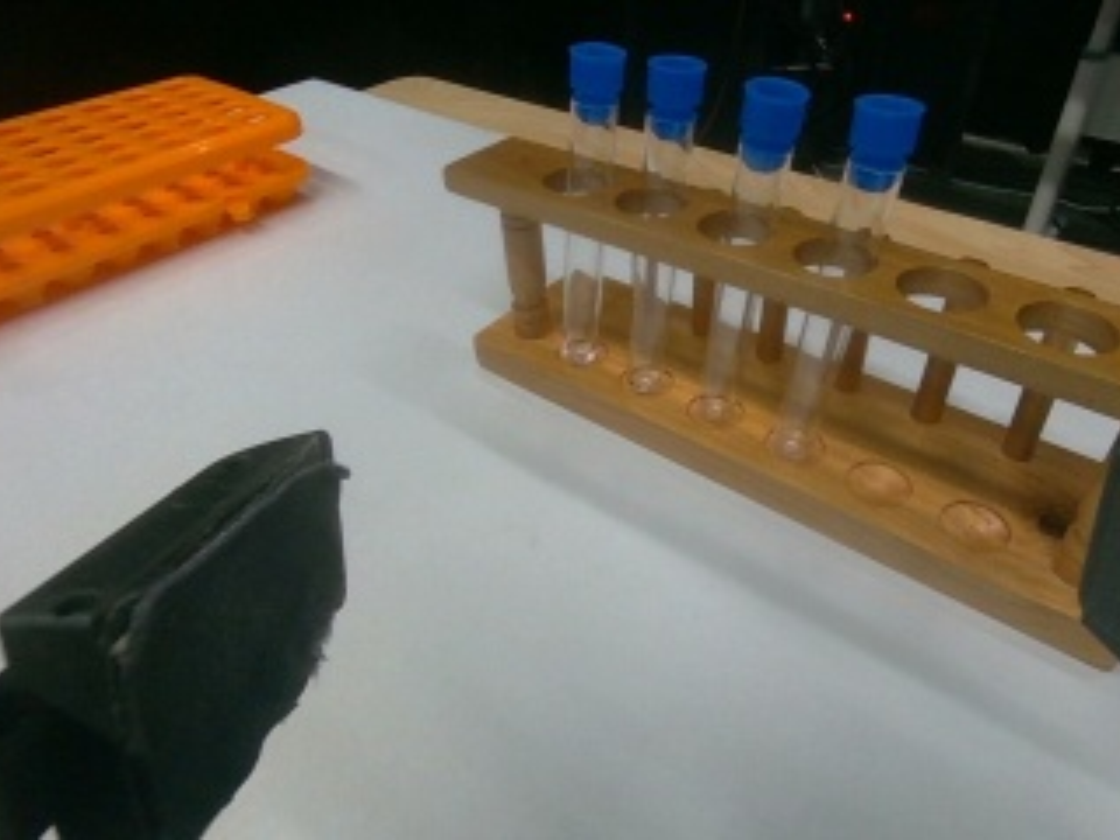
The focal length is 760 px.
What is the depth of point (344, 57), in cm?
131.1
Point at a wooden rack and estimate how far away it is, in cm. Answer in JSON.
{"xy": [939, 488], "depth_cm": 23.6}
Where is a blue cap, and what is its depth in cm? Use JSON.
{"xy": [775, 96], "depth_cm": 19.3}
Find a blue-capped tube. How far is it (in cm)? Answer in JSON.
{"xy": [600, 57], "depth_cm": 21.8}
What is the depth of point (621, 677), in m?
0.206
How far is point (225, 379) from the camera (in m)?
0.311
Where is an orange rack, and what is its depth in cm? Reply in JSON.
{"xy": [54, 197], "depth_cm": 33.9}
